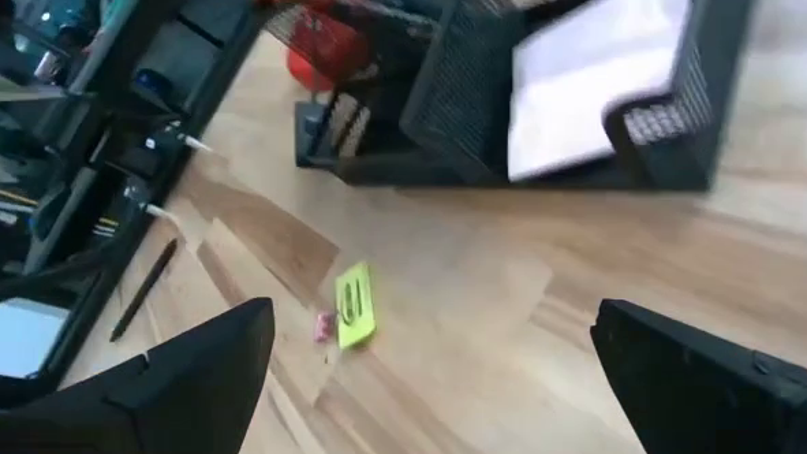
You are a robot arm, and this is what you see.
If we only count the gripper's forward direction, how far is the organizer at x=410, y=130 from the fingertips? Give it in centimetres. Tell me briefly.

9.2 centimeters along the approach axis.

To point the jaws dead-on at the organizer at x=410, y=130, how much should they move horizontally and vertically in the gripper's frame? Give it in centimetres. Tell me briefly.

It's 0.5 centimeters to the left and 3.3 centimeters up.

